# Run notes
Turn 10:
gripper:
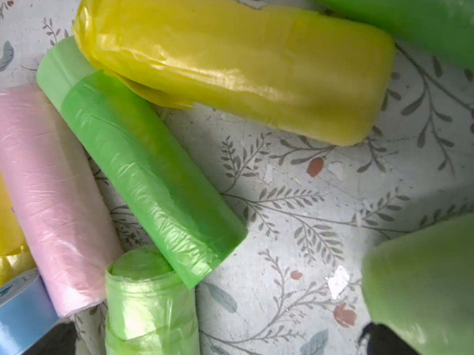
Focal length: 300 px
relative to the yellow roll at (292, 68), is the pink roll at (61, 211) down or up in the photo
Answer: down
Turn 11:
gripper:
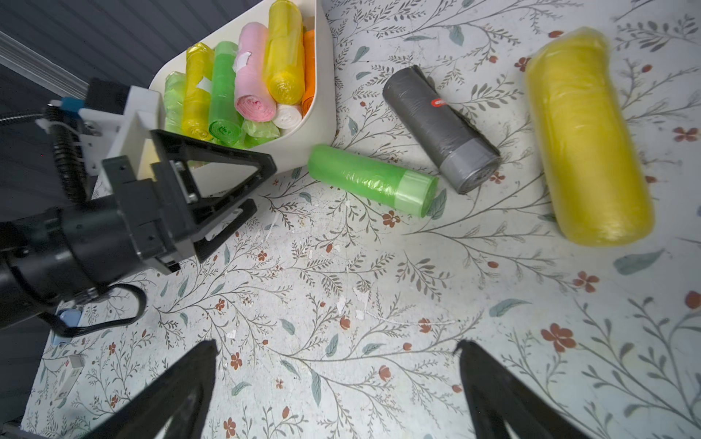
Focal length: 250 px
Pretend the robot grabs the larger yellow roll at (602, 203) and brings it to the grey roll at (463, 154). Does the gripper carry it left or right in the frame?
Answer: left
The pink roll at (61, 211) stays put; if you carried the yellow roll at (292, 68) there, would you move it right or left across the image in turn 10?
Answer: left
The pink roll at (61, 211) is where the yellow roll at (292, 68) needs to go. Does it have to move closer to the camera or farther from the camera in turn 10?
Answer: farther
